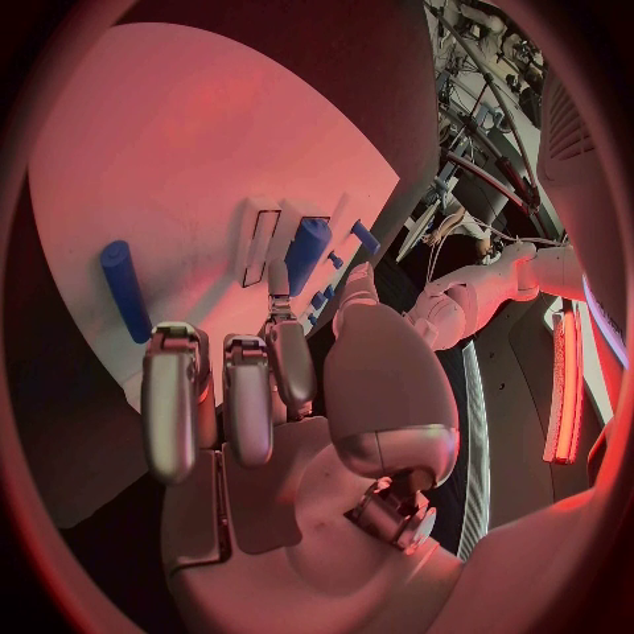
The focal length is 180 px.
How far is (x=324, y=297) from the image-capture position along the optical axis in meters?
0.308

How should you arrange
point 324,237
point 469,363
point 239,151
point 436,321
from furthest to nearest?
point 469,363 → point 436,321 → point 324,237 → point 239,151

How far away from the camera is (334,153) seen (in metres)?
0.124

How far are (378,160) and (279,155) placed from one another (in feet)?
0.484

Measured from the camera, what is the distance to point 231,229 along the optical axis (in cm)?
10.4

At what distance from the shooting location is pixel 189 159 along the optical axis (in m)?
0.058

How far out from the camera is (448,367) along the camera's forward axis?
1736 mm

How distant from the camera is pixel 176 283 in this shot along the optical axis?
0.305 ft

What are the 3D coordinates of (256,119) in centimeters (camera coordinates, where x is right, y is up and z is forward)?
(-2.9, 8.1, 6.8)

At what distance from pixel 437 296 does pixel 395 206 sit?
7.29 inches

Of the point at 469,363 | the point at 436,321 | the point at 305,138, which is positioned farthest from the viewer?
the point at 469,363

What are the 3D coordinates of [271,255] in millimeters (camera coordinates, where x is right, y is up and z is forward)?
(-32, 37, 133)

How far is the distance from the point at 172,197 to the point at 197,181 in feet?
0.045

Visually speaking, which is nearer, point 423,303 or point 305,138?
point 305,138

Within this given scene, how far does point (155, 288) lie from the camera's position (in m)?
0.081

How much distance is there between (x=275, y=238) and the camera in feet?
0.403

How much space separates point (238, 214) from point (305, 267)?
65 mm

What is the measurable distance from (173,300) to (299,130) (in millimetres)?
120

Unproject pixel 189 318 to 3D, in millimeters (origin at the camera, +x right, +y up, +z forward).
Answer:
(-96, -2, 120)

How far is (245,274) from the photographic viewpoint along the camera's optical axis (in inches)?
4.96

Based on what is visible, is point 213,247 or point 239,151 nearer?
point 239,151

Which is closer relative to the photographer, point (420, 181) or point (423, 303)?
point (423, 303)
